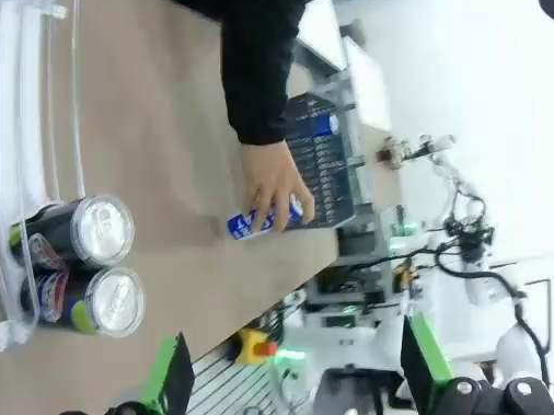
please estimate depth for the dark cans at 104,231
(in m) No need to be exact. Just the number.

0.3

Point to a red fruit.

Not visible

